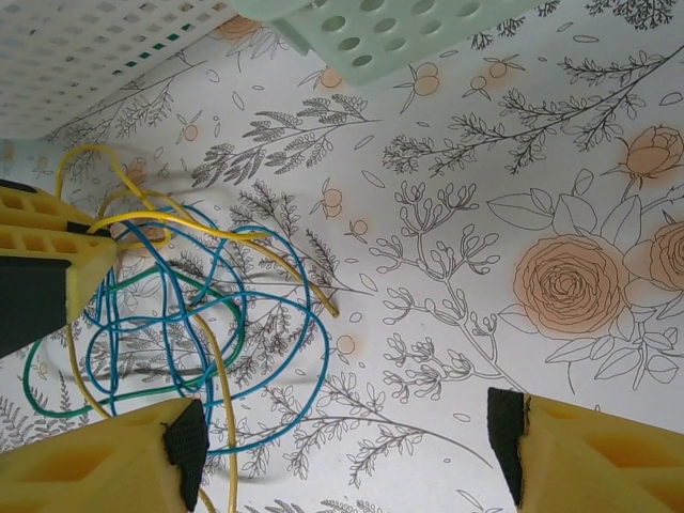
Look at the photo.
Wrist-cam up/down from the gripper axis toward the white basket at pixel column 70, row 52 = up
gripper-frame offset to the teal basket at pixel column 364, row 37 = right 7 mm; up 80 mm; forward 106 mm
gripper advance needed to reach the white basket at pixel column 70, row 52 = 151 mm
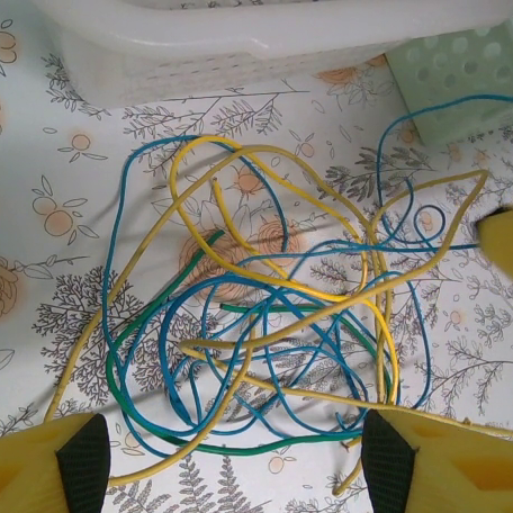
Wrist-cam up/down from the gripper axis toward the white basket at pixel column 135, row 51 = up
gripper-frame offset to the teal basket at pixel column 507, row 70 = right 154 mm; up 67 mm; forward 197 mm
gripper advance needed to reach the white basket at pixel column 135, row 51 = 60 mm
